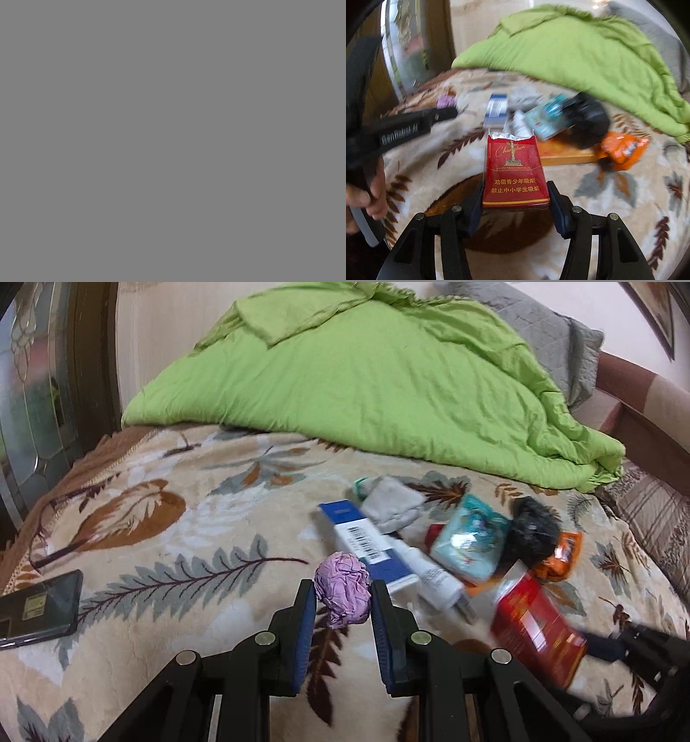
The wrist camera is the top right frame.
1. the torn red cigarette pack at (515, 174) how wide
I'd estimate 5.2 centimetres.
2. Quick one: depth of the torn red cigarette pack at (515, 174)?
That's 11.1 centimetres.
